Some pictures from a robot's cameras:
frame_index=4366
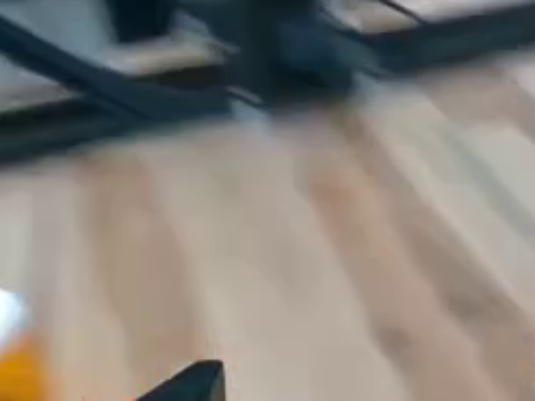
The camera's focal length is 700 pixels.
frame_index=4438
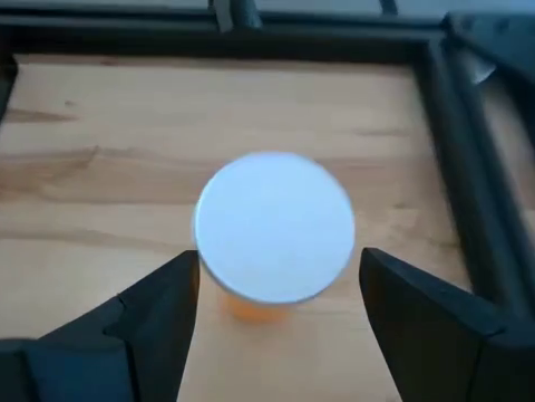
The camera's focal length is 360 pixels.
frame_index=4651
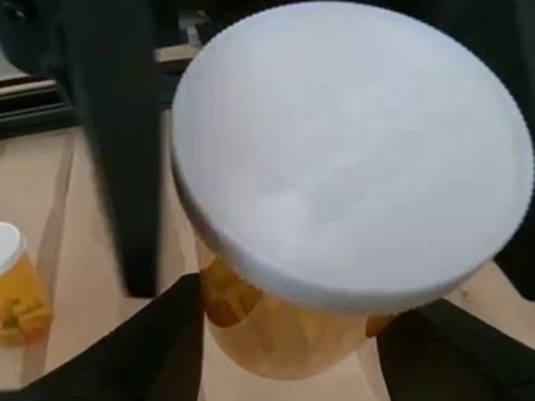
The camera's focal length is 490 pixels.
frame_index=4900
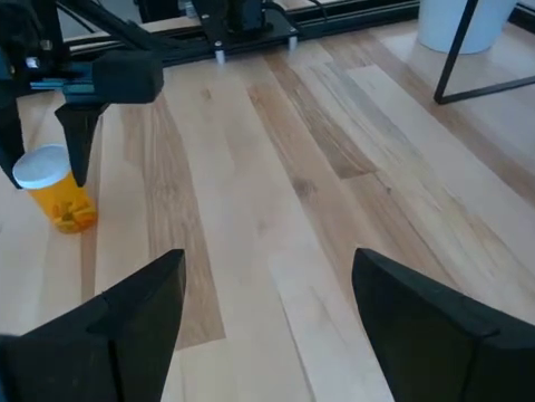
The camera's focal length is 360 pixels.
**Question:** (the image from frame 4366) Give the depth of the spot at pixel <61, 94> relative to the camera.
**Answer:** 63.0cm.

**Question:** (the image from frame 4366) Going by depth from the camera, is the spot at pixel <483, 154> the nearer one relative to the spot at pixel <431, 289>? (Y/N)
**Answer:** N.

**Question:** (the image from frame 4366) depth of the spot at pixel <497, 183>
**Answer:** Depth: 48.3cm.

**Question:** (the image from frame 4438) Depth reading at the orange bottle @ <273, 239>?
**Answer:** Roughly 10.9cm from the viewpoint.

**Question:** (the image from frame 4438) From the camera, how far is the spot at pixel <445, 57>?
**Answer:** 22.5cm from the camera.

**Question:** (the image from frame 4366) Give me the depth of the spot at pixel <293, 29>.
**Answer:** It's about 58.6cm away.

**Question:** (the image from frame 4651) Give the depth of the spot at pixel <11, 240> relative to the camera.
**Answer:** Close to 26.7cm.

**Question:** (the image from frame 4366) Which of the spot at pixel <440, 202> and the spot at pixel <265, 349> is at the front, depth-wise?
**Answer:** The spot at pixel <265, 349> is closer to the camera.

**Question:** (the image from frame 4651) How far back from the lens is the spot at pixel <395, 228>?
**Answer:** I'd say 5.8cm.

